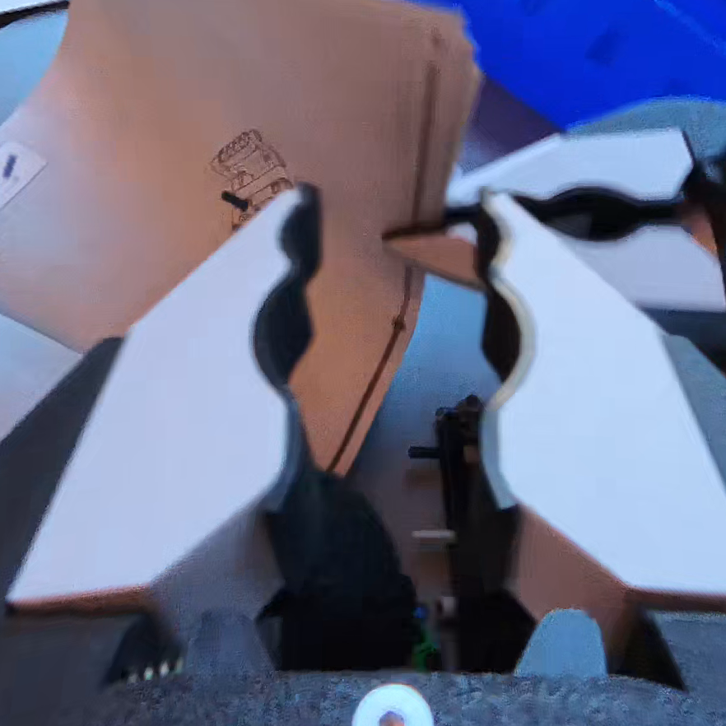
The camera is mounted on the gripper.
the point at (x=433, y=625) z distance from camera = 25.5 centimeters
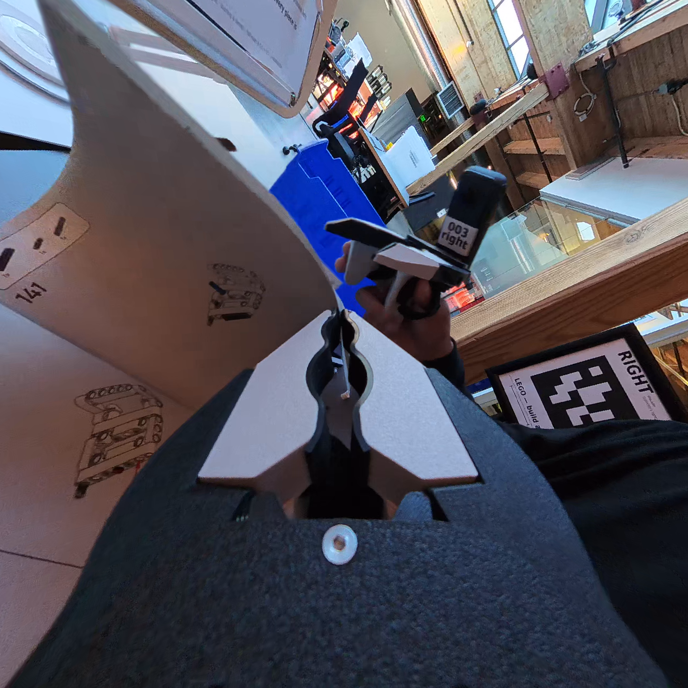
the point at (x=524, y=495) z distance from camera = 6.1 centimeters
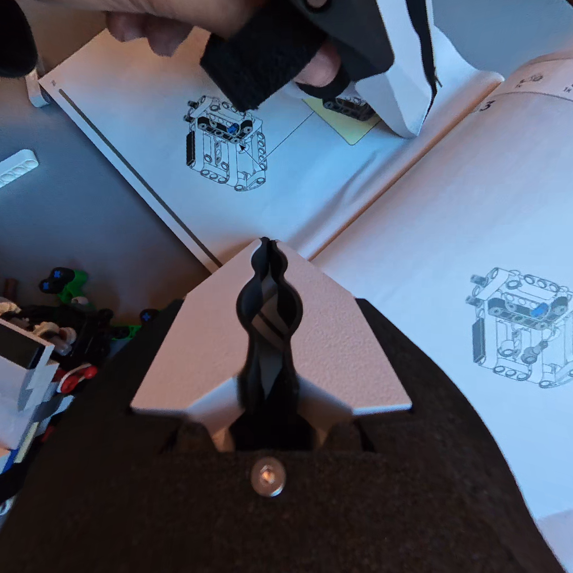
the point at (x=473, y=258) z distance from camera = 13.1 centimeters
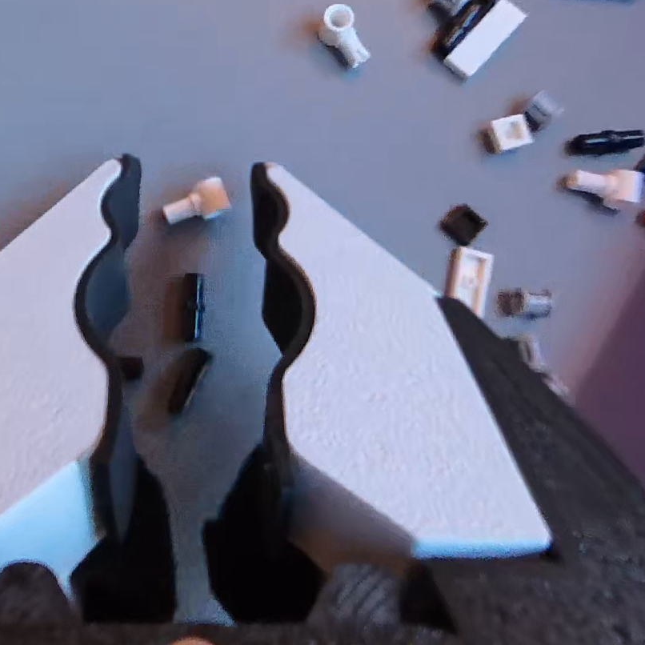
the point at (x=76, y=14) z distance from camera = 15.2 centimeters
